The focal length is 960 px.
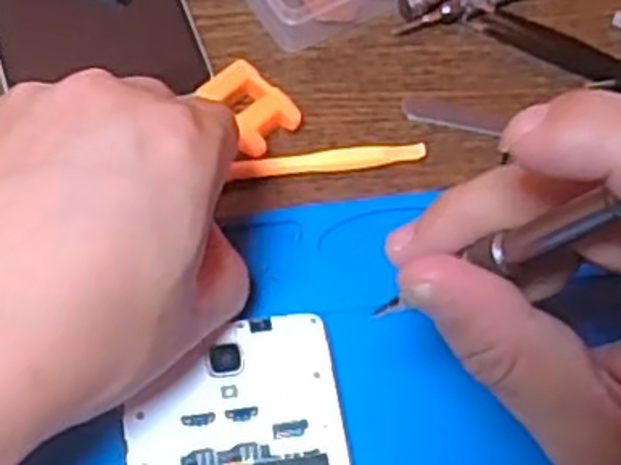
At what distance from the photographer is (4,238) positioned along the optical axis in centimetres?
23.1

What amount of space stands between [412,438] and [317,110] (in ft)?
0.437

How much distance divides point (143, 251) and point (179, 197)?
0.71 inches

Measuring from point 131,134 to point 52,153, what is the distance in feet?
0.068

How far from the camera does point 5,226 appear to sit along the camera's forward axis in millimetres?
233

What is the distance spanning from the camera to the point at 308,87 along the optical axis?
37.8 cm

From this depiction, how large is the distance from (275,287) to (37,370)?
0.400 feet

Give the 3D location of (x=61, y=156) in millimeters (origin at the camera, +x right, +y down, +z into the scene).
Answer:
(-64, -19, 245)

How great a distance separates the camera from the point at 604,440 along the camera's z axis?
21.6cm

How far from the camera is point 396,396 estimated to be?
12.51 inches

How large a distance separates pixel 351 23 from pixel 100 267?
196mm

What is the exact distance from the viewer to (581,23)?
15.92 inches

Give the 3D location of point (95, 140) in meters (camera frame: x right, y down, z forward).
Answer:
(-0.056, -0.024, 0.248)

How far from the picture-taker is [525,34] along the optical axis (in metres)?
0.393

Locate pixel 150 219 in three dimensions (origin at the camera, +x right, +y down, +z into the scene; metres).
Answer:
(-0.041, -0.003, 0.245)

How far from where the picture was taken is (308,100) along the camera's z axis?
1.230ft

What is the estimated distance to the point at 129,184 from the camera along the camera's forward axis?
0.804ft
